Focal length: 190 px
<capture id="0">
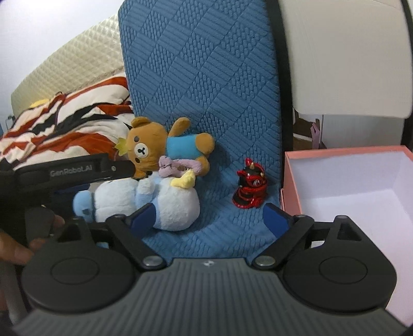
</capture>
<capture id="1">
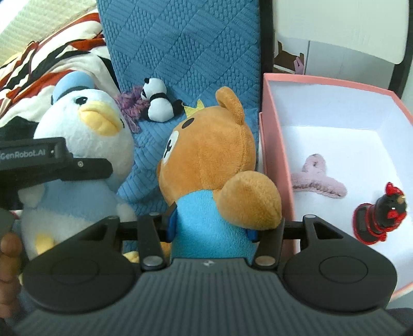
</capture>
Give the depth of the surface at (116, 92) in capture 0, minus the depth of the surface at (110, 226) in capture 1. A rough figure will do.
563 mm
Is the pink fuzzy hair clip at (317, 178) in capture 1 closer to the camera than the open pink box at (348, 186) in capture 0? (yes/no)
Yes
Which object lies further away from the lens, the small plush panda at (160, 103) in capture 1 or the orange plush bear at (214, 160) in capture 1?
The small plush panda
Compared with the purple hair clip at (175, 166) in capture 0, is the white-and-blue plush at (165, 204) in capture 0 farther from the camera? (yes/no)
No
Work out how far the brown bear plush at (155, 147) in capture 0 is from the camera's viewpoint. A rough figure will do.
401 mm
